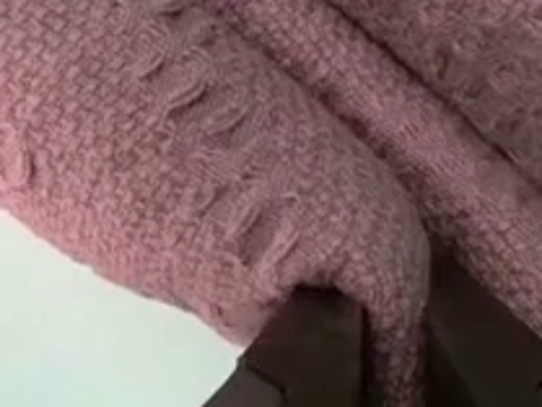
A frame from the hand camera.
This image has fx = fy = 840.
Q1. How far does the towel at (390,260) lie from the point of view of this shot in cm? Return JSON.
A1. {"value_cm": 9.6}

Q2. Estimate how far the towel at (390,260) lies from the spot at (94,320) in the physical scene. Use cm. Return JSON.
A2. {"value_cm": 16.7}

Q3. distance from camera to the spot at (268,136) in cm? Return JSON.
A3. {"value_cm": 10.8}

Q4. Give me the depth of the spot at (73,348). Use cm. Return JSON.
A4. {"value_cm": 26.2}

